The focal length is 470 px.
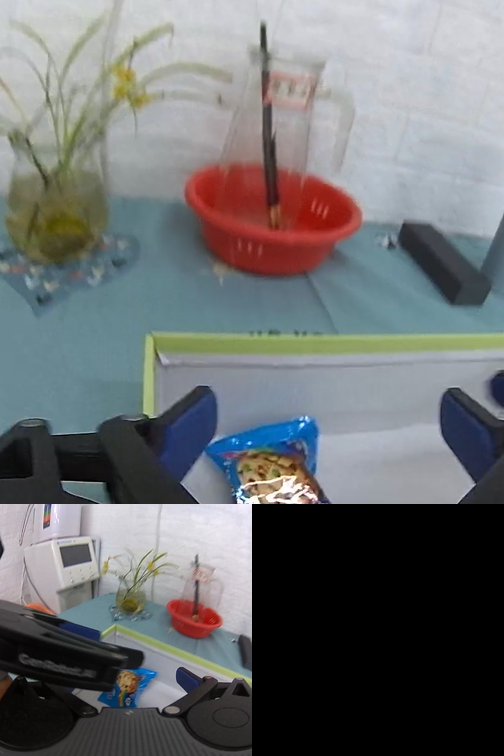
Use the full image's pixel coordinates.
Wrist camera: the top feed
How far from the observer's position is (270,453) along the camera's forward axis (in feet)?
0.82

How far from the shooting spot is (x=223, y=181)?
0.50 m

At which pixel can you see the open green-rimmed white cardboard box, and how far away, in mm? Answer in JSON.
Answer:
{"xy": [448, 345], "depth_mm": 282}

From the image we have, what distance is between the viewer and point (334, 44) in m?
0.51

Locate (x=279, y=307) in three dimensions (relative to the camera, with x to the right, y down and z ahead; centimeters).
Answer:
(2.5, 5.1, 43.3)

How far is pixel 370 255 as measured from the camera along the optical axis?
552mm

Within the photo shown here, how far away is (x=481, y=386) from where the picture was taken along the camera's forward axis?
1.007ft

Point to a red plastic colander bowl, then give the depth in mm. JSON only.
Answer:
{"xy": [266, 253], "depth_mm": 446}

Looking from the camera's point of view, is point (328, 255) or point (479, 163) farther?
point (479, 163)

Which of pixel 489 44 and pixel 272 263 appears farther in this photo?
pixel 489 44

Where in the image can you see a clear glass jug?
(289, 113)

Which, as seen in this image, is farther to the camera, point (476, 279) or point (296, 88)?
point (476, 279)

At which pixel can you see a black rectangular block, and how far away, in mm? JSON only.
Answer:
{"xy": [442, 263], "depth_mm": 506}

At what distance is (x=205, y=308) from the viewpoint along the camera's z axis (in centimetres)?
41.6

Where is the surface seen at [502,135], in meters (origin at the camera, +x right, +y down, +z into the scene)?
(0.354, -0.175, 0.587)

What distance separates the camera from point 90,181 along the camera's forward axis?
44.3cm

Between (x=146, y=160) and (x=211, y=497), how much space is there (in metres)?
0.42

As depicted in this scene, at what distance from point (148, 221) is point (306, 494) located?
0.38 m

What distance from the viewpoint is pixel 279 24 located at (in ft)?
1.61

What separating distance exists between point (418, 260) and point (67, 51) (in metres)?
0.49

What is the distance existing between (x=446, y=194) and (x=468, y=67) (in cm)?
18.9
